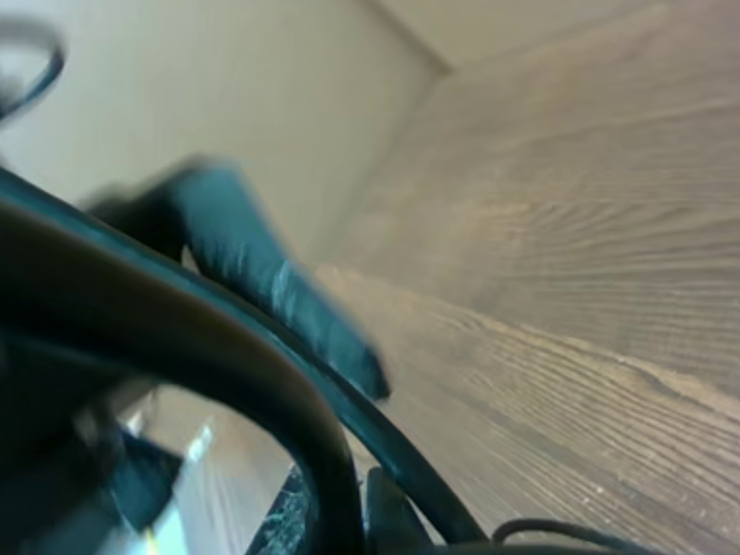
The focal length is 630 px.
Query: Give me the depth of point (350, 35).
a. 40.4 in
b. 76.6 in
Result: a
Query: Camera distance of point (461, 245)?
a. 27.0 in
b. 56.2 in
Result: a
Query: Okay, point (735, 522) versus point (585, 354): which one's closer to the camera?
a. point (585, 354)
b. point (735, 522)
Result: b
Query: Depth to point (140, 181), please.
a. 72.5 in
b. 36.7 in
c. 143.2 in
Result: b
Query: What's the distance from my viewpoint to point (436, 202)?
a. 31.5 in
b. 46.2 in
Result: a
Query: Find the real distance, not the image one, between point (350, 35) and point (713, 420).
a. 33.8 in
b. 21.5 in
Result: a
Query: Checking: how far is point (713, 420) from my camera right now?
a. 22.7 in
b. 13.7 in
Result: b
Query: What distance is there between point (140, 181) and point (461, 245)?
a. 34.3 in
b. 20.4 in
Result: b
